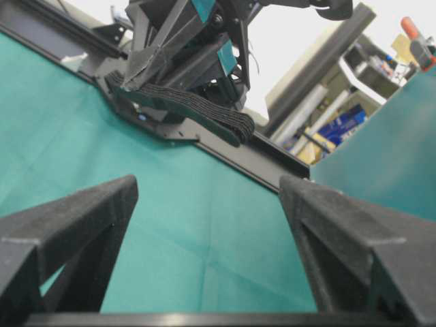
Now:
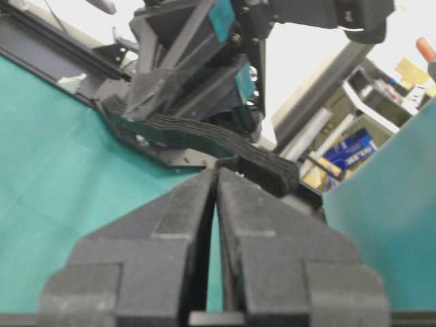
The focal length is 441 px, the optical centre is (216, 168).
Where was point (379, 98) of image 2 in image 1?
[374, 74]
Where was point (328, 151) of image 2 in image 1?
[323, 127]
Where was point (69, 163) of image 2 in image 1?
[73, 135]
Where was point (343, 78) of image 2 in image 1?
[339, 54]
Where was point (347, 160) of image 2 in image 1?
[341, 136]
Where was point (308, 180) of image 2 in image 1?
[303, 156]
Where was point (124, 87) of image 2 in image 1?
[123, 65]
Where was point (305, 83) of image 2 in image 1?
[301, 60]
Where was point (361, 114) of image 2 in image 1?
[355, 90]
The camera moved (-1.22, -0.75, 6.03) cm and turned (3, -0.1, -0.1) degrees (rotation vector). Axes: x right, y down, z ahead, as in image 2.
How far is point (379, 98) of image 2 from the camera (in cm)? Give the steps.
Match in image 1: (374, 74)
Lens distortion: small
With the camera's turn undone = (374, 74) rotated by (-3, 0.1, 0.1) degrees = (373, 98)
Parallax in x = 373 - 379 = -6 px, too small to triangulate
Estimated depth ≈ 240.5 cm
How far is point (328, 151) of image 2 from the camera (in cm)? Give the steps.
Match in image 1: (323, 127)
Lens distortion: small
With the camera's turn undone = (323, 127) rotated by (-3, 0.1, 0.1) degrees = (323, 150)
Parallax in x = 323 - 328 = -5 px, too small to triangulate
Estimated depth ≈ 275.5 cm
